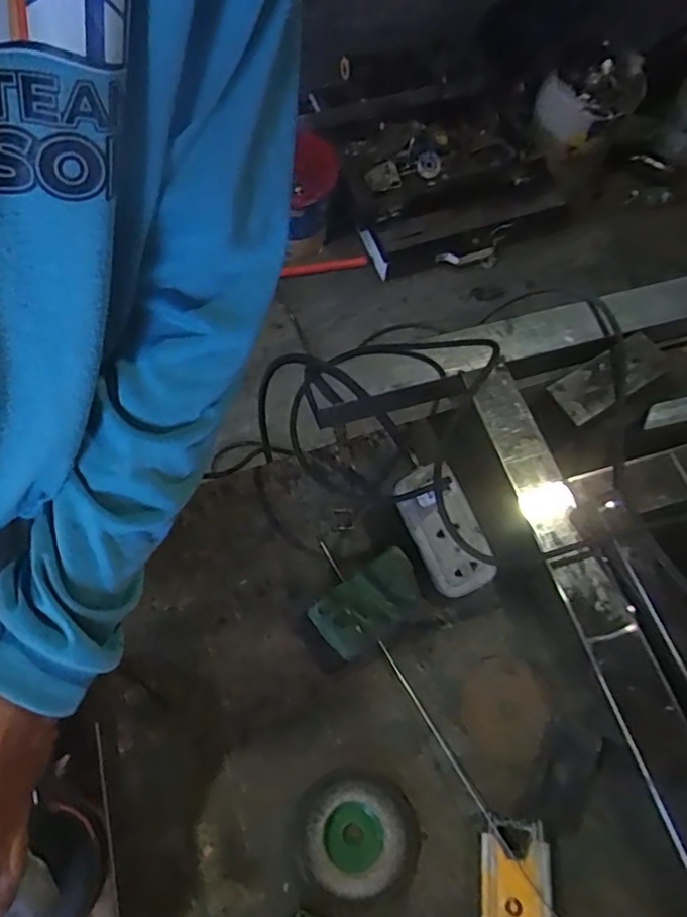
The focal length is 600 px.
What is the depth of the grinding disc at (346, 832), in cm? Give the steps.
Opposite edges: (354, 769), (354, 913)
True span ≈ 11.4 cm
Apparent span = 913 - 769 = 144 px
Distance from the camera = focal length × true span / apparent span = 600 × 11.4 / 144 = 47.5 cm
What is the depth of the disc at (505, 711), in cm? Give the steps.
Opposite edges: (505, 655), (505, 765)
True span ≈ 9.6 cm
Apparent span = 765 - 655 = 110 px
Distance from the camera = focal length × true span / apparent span = 600 × 9.6 / 110 = 52.4 cm
